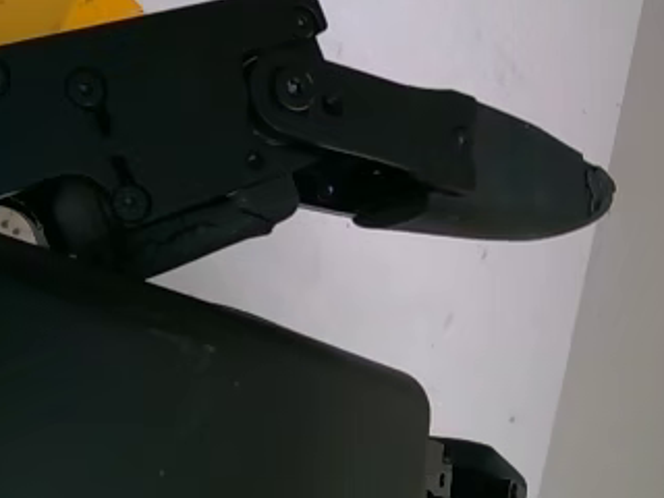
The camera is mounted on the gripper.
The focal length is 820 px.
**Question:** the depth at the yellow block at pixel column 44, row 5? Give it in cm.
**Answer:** I'd estimate 19.1 centimeters.

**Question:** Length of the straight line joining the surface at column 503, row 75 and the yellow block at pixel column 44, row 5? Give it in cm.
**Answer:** Just about 35.6 centimeters.

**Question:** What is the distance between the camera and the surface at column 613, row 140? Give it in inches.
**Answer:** Estimated at 27.4 inches.

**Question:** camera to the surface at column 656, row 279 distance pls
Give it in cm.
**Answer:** Its depth is about 65.6 centimeters.

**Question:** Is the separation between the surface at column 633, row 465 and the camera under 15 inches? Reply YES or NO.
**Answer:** NO

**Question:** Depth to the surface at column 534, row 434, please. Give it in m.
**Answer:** The camera is 0.624 meters from the surface at column 534, row 434.

